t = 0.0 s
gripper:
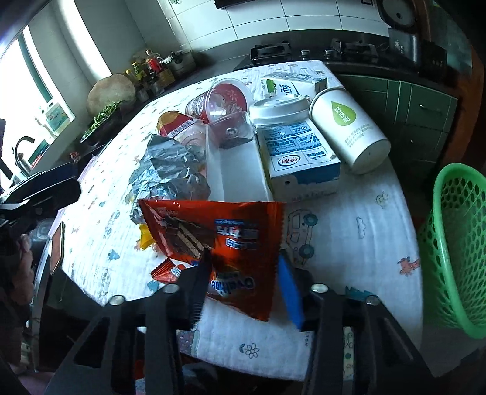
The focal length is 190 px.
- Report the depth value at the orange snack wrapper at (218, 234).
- 11.0 centimetres from the camera.
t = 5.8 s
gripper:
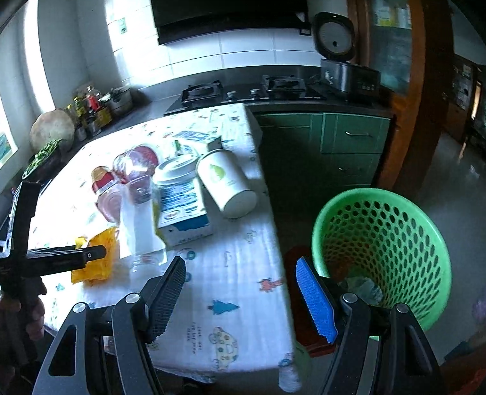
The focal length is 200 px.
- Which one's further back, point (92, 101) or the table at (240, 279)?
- I'd go with point (92, 101).
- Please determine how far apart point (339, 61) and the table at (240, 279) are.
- 105.1 centimetres or so.
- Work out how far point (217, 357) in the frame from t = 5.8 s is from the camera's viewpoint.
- Point (217, 357) in the frame from t = 5.8 s sits about 14.5 centimetres away.
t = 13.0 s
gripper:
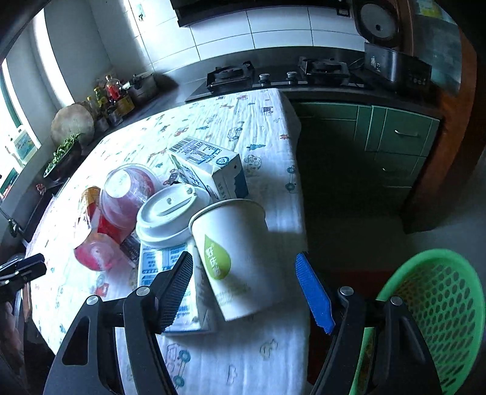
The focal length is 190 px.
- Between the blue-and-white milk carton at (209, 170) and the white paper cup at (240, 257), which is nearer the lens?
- The white paper cup, I think.
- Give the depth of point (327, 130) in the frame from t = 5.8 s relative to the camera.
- Its depth is about 79.9 centimetres.
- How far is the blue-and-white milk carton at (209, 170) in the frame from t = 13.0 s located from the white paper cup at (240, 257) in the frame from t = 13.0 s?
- Roughly 9.9 centimetres in a straight line.
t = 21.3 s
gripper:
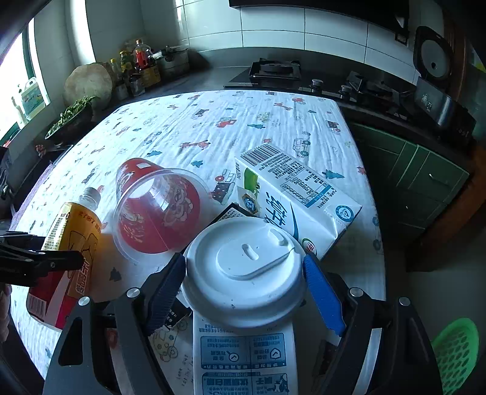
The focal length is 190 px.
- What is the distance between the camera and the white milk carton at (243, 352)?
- 8.9 centimetres, roughly.
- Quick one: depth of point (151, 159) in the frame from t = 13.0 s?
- Maybe 36.4 centimetres.
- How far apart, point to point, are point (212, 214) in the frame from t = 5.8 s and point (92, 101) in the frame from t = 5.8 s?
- Somewhere around 111.1 centimetres.
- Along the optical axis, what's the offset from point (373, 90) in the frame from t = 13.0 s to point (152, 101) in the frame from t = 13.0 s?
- About 39.2 centimetres further away.
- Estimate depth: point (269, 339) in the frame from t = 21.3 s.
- About 9.3 centimetres.
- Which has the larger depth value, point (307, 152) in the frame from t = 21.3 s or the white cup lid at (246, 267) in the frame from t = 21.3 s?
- That would be point (307, 152) in the frame from t = 21.3 s.
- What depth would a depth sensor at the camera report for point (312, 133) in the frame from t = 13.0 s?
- Looks like 61.5 centimetres.
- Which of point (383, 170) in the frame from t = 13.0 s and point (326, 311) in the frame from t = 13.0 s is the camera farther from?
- It would be point (383, 170) in the frame from t = 13.0 s.
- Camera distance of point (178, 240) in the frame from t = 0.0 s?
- Around 12.7 centimetres.
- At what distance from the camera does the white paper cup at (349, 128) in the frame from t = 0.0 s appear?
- Maybe 14.6 centimetres.
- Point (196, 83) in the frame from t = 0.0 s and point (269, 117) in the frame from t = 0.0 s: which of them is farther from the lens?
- Farther: point (196, 83) in the frame from t = 0.0 s
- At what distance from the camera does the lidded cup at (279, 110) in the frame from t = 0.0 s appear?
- The depth is 19.4 centimetres.
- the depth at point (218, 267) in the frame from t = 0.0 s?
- Close to 11.5 centimetres.
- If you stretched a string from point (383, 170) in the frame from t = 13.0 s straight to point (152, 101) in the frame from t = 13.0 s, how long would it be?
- Around 125.3 centimetres.
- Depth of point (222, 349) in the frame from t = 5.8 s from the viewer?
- 15.1 centimetres, roughly.
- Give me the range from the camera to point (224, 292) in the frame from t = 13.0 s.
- Approximately 12.1 centimetres.
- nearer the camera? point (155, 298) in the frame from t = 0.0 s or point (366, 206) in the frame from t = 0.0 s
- The closer one is point (155, 298) in the frame from t = 0.0 s.
